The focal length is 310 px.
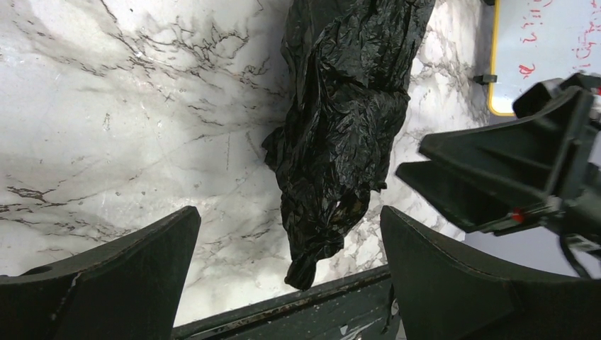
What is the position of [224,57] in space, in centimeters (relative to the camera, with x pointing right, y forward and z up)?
(-5.7, 22.0, 8.4)

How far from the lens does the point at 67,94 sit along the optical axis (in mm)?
160

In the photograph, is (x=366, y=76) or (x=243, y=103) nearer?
(x=243, y=103)

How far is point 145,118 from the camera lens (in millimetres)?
190

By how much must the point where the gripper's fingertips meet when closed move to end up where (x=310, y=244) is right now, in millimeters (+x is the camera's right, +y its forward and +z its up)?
(12, 54, -28)

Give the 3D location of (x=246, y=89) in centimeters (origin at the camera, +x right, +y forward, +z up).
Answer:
(-4.4, 23.9, 6.5)

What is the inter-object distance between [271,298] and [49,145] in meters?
0.223

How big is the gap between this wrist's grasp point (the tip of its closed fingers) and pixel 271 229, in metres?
0.140

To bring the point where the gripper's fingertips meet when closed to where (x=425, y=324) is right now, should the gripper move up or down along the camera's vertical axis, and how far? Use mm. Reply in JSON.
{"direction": "down", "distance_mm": 28}

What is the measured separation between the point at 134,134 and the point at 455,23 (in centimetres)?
52.1

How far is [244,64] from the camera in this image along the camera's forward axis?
233 millimetres

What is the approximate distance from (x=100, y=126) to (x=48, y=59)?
3.9 cm

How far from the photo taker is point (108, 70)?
0.171m

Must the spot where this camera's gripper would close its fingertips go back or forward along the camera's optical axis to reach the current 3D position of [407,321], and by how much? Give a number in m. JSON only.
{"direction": "back", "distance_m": 0.038}

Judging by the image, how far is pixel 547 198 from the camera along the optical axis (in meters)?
0.186

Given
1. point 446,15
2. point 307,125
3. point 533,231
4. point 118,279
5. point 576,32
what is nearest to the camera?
point 118,279

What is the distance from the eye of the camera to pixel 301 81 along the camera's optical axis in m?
0.188

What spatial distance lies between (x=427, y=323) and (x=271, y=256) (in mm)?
209

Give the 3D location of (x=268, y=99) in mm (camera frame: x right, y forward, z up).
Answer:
(-29, 255, 62)

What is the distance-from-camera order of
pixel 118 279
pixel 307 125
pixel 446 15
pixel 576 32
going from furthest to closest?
pixel 576 32, pixel 446 15, pixel 307 125, pixel 118 279

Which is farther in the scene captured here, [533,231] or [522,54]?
[533,231]

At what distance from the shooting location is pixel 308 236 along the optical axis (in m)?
0.199

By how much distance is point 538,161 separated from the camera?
0.671 ft

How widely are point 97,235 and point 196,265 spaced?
7.4 centimetres

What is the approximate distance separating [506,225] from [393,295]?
1.052 feet

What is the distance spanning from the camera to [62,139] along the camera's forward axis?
0.531ft

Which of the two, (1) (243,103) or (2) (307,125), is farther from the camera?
(1) (243,103)
